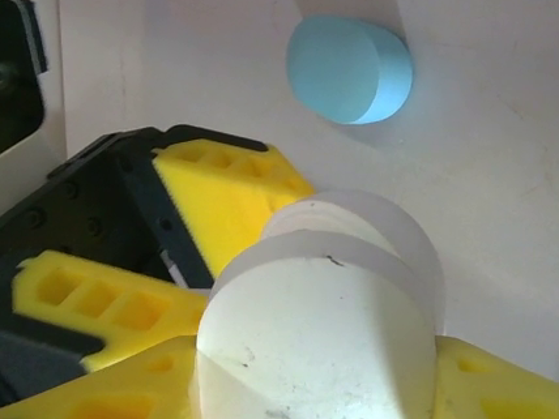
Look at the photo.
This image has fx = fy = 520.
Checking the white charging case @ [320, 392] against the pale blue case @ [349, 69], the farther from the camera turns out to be the pale blue case.
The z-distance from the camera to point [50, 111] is 27.8 in.
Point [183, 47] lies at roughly 14.2 in from the camera.
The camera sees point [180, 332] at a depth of 4.6 in.
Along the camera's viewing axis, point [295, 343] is 3.1 in out.
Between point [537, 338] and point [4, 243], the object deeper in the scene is point [537, 338].
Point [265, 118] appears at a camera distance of 11.5 in.
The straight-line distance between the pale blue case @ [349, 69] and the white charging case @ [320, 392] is 5.7 in.
